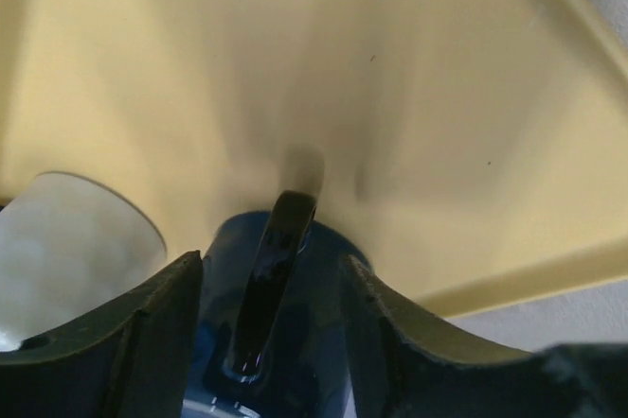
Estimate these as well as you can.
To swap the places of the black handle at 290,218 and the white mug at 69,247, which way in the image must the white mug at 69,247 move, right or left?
right
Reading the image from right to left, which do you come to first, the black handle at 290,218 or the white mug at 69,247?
the black handle
